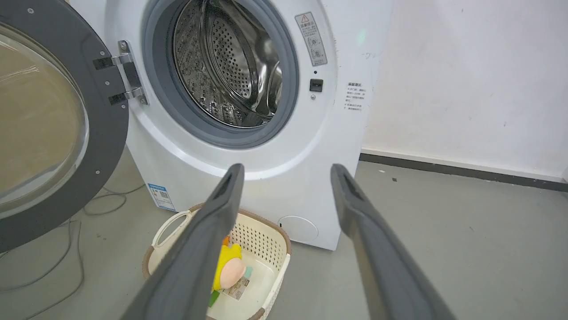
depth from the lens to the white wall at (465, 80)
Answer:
Estimated at 71.8 centimetres.
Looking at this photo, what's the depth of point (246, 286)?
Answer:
Close to 55.2 centimetres.
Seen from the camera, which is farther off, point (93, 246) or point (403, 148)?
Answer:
I'd go with point (403, 148).
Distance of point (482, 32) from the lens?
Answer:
Approximately 63.8 centimetres.
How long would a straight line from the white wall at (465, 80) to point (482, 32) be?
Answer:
~14.6 centimetres
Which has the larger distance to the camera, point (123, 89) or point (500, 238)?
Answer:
Point (500, 238), it's more distant.
